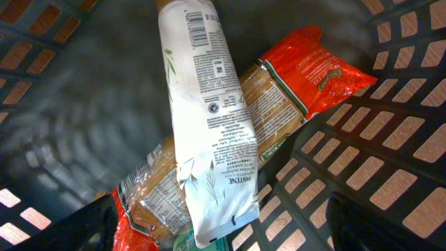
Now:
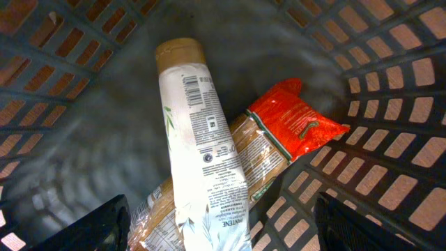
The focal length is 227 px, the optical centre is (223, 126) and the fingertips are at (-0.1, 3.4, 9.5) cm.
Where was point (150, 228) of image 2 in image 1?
[149, 186]
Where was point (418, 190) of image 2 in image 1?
out of view
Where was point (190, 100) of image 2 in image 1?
[194, 40]
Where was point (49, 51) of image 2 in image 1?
out of view
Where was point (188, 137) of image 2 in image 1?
[192, 83]
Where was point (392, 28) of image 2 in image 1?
out of view
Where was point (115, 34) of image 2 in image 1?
out of view
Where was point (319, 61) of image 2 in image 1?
[343, 7]
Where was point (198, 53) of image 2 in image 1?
out of view
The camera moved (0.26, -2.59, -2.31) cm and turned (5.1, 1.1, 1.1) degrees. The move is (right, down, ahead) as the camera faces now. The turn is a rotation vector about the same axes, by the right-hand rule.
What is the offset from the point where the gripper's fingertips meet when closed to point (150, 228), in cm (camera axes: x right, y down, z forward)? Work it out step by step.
In image 1: (149, 186)
Lens distortion: small
With the camera's turn undone = (149, 186) rotated by (-5.1, -1.1, -1.1) degrees = (143, 210)
Parallax in y = 210 − 228 = -18 px
Pixels from centre = 210 − 126 = 84 px
Depth = (focal length × move down − pixels from centre × move ahead) / parallax = (227 × (-2.59) − 84 × (-2.31)) / (-18) = (-587.93 − (-194.04)) / (-18) = -393.89 / (-18) = 21.9 cm
Right of the camera ≈ -7.2 cm
Down from the camera ≈ 9.9 cm
Offset = (right, down, depth) − fingertips = (-7.2, 9.9, 21.9) − (-0.1, 3.4, 9.5) = (-7.1, 6.5, 12.4) cm
If I closed now, would that point be between the fingertips? no
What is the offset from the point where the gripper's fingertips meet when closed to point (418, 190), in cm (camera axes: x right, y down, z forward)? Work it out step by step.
In image 1: out of view, so can't triangulate
Depth ≈ 14.2 cm
Right of the camera ≈ 12.4 cm
Down from the camera ≈ 4.1 cm
Offset = (right, down, depth) − fingertips = (12.4, 4.1, 14.2) − (-0.1, 3.4, 9.5) = (12.5, 0.7, 4.7) cm
If I closed now, would that point be between the fingertips? no
